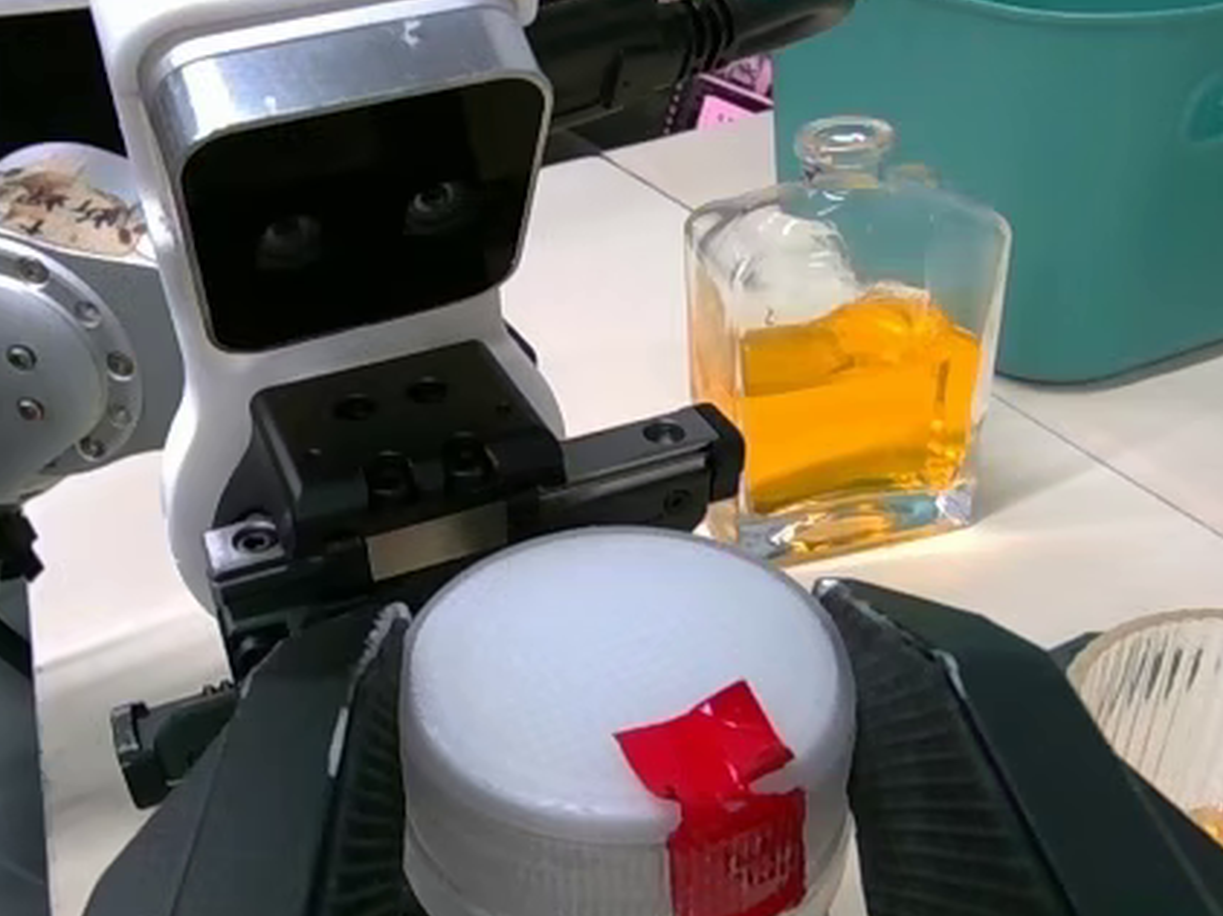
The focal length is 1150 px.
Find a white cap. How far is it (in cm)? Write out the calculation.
Position in the image: (581, 639)
Edge pixels: (405, 754), (844, 778)
Size in pixels = √((844 - 405)² + (778 - 754)²) = 440 px
Physical size ≈ 3.3 cm
Depth = focal length · physical size / size in pixels = 1150 · 3.3 / 440 = 8.6 cm
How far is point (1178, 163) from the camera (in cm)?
40.3
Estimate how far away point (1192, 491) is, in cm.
40.6
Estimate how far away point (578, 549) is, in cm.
11.3
